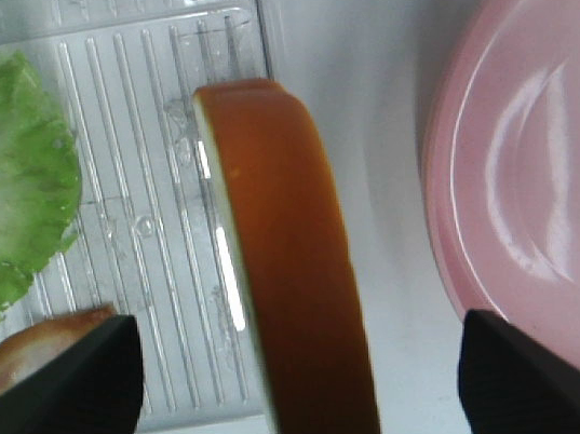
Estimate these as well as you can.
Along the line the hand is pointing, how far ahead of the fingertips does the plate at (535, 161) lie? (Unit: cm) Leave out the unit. 10.5
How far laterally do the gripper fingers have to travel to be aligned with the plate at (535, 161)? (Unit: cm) right: 9.6
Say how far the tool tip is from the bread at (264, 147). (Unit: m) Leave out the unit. 0.052
